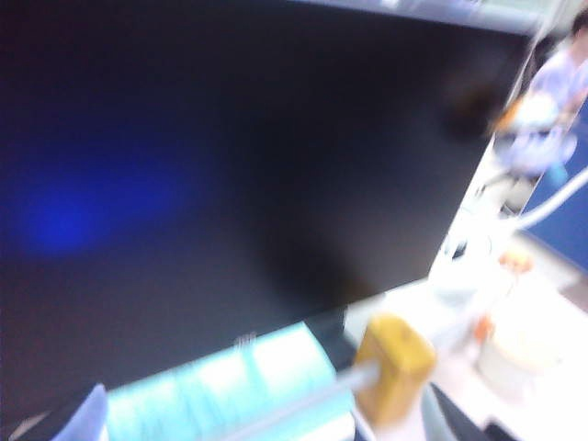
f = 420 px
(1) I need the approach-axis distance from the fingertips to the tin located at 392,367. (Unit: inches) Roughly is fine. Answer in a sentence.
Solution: The along-axis distance from the fingertips to the tin located at 392,367 works out to 11 inches.
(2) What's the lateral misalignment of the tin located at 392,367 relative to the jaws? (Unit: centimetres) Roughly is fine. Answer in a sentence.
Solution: With respect to the gripper tips, the lateral displacement of the tin located at 392,367 is 11 centimetres to the right.
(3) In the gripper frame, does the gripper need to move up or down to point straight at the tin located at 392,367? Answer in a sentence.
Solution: In gripper coordinates, pointing straight at the tin located at 392,367 requires the gripper to move down.
